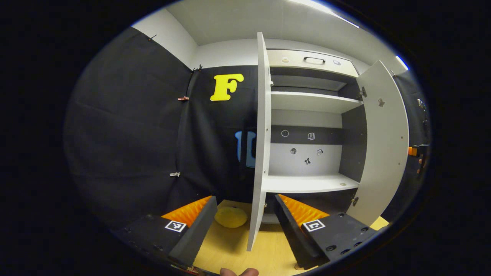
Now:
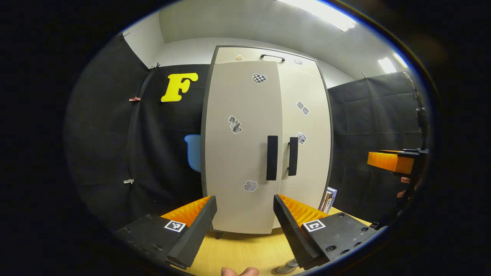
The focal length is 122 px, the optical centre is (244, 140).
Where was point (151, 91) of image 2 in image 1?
[199, 90]
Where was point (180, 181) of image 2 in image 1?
[226, 175]
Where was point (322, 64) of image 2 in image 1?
[358, 64]
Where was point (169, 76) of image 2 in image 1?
[215, 77]
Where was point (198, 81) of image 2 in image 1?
[244, 82]
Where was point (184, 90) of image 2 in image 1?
[232, 90]
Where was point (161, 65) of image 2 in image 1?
[204, 67]
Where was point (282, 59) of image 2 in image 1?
[323, 60]
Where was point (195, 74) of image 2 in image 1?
[240, 75]
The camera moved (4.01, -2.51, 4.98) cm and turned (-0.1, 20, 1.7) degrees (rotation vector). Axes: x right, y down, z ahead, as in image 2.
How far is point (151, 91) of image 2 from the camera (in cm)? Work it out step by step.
Match in image 1: (199, 90)
Lens distortion: too large to triangulate
Depth ~ 77.7 cm
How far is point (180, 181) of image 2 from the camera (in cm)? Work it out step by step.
Match in image 1: (226, 175)
Lens distortion: too large to triangulate
Depth ~ 84.4 cm
